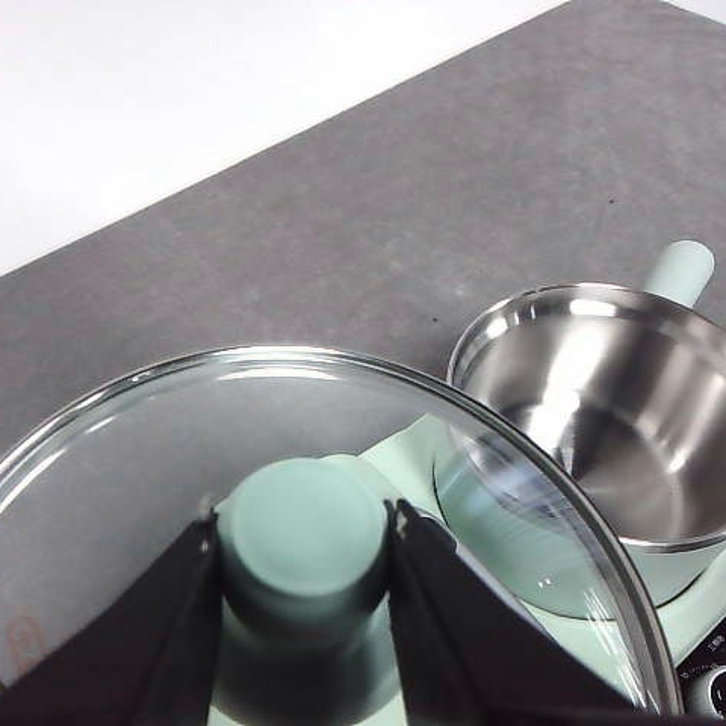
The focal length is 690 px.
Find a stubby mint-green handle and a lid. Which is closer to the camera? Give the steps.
Stubby mint-green handle: pixel (675, 273), depth: about 41.9 cm
Lid: pixel (114, 499), depth: about 16.6 cm
Comparison: 16.6 < 41.9
Closer: lid
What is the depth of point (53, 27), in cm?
51.8
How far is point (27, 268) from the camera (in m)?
0.631
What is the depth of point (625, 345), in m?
0.380
